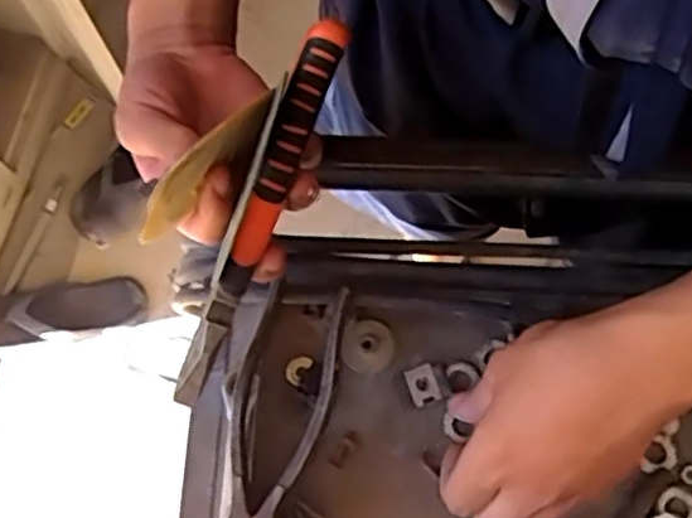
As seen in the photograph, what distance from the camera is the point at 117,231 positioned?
54.55 inches

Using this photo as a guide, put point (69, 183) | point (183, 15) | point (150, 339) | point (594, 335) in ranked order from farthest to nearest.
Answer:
point (69, 183)
point (150, 339)
point (183, 15)
point (594, 335)

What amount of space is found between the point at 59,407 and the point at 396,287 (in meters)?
1.12

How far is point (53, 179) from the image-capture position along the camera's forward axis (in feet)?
4.81

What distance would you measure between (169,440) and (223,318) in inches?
42.53

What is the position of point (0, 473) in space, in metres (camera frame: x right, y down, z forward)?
(-0.604, 0.375, 1.405)

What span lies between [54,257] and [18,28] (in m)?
0.42

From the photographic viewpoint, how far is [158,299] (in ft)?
4.54

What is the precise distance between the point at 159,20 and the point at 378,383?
0.23 metres

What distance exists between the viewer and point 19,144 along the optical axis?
55.95 inches

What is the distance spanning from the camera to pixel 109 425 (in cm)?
140.0

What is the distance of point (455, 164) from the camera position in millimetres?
449

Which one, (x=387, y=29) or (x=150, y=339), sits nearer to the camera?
(x=387, y=29)

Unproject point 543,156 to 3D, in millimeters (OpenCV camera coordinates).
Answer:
(113, -58, 449)

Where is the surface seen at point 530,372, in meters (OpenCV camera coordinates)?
(0.083, 0.051, 0.353)

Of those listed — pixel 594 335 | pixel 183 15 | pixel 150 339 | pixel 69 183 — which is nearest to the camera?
pixel 594 335

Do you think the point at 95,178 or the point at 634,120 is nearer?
the point at 634,120

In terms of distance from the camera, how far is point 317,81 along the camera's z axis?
14.08 inches

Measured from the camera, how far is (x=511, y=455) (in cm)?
34.7

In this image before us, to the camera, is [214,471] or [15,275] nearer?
[214,471]

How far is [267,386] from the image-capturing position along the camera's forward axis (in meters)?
0.45

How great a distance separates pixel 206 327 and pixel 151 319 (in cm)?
101.7

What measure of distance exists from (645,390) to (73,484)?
128.8cm
